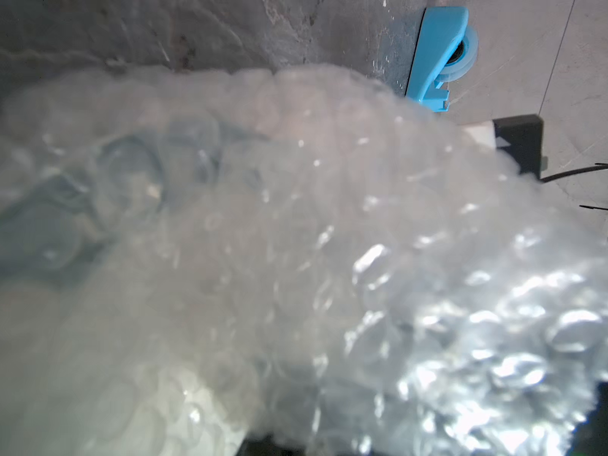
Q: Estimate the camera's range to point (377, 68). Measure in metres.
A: 0.199 m
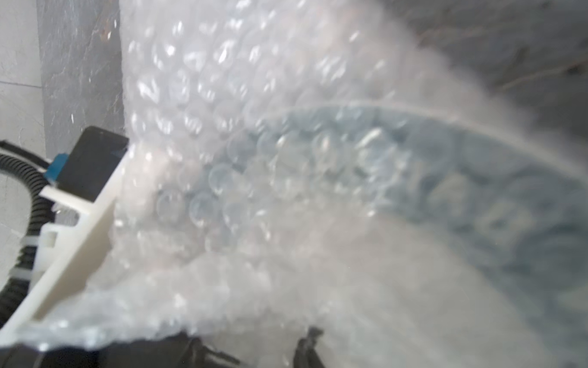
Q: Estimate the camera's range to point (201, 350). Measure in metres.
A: 0.087 m
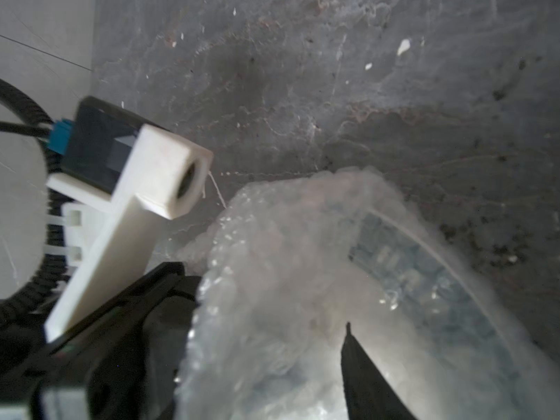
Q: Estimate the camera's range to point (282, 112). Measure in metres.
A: 0.152 m
